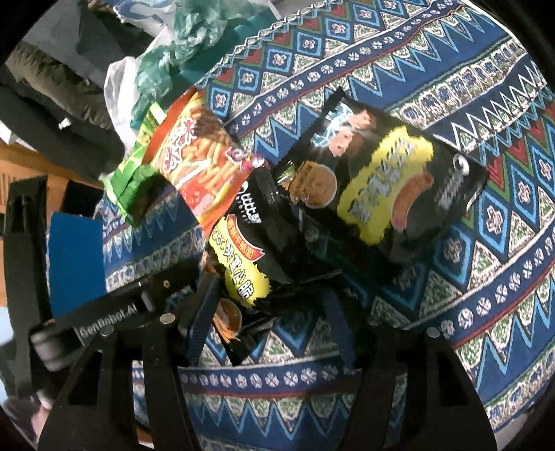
Q1. Please tell me the depth of the black-and-yellow packet at x=243, y=264 as seen from the camera. In centimetres, please.
A1. I'd estimate 10.4 cm.

Q2. Please tell me the depth of the point at x=363, y=335 as seen from the camera. In centimetres, please.
A2. I'd estimate 6.6 cm.

Q3. Please tell me the depth of the point at x=100, y=159 as seen from the camera. In centimetres, please.
A3. I'd estimate 44.4 cm.

Q4. Please tell me the depth of the point at x=416, y=173 as seen from the camera. In centimetres, please.
A4. I'd estimate 7.6 cm.

Q5. Please tell me the depth of the point at x=345, y=349 as seen from the camera. In centimetres, please.
A5. I'd estimate 6.7 cm.

Q6. Please tell me the depth of the point at x=87, y=195 as seen from the camera. In centimetres, please.
A6. I'd estimate 84.1 cm.

Q7. Ranking the point at x=207, y=97 and the point at x=264, y=164 by distance from the camera, which comes out farther?
A7. It would be the point at x=207, y=97.

